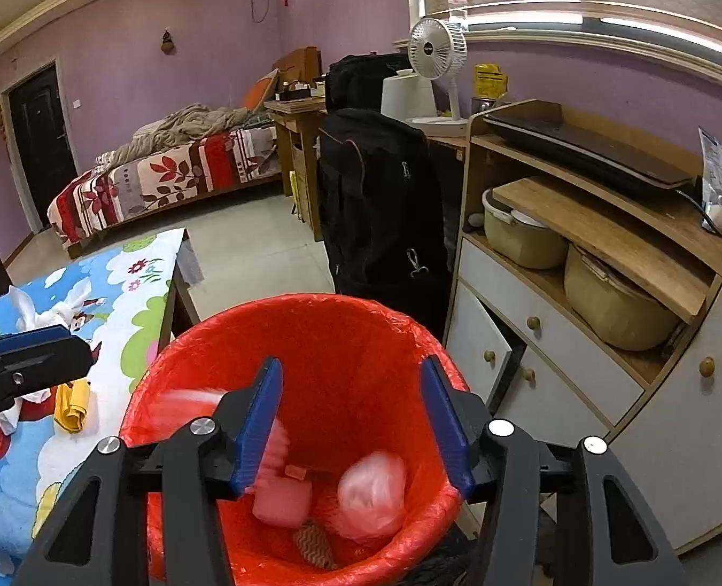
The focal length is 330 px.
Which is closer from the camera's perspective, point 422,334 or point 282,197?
point 422,334

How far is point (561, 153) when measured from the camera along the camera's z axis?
0.383 metres

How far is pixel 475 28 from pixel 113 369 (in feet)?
4.013

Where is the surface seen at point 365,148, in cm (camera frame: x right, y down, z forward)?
(1.0, -29.7, 63.2)

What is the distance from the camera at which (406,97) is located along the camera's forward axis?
76.3 cm

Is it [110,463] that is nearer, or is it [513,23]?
[110,463]

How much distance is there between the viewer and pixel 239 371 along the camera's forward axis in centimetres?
31.0

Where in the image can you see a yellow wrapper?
[73,404]

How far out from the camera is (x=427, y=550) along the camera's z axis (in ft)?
0.437

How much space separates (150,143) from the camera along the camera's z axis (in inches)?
84.45

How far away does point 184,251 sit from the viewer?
56.7 centimetres

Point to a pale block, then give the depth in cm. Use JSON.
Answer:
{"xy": [281, 505], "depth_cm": 33.1}

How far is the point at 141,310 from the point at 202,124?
281.8 cm

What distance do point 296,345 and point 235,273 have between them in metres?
1.355

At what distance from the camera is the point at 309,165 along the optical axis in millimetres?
1467

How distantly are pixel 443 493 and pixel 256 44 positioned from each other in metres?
3.929

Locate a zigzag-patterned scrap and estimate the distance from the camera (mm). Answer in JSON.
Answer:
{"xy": [313, 542], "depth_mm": 309}

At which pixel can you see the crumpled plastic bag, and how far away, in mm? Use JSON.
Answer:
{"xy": [372, 492], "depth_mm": 299}

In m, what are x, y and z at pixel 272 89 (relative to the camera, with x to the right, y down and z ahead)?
(-0.826, -1.918, 2.600)

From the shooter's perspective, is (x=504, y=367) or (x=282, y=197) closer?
(x=504, y=367)

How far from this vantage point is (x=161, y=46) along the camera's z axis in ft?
7.390
